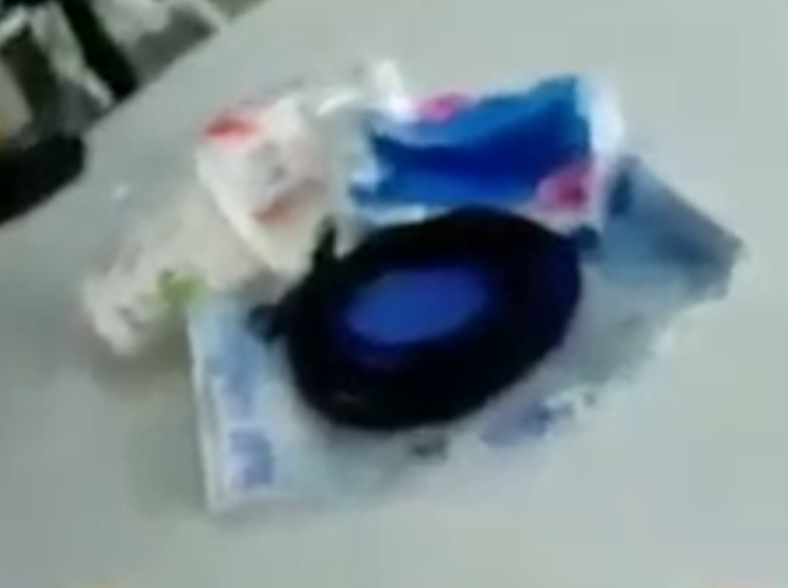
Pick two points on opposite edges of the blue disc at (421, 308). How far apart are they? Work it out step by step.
Actual span ≈ 5.7 cm
Edges: (348, 308), (488, 308)
Span in the image = 488 - 348 = 140 px
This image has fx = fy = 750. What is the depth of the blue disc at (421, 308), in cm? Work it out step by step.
Distance = focal length × actual span / span in the image = 750 × 5.7 / 140 = 30.5 cm
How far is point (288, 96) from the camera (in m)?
0.375
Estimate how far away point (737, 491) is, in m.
0.204
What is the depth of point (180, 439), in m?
0.298
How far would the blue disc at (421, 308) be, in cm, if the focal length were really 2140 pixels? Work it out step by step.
Distance = focal length × actual span / span in the image = 2140 × 5.7 / 140 = 87.1 cm
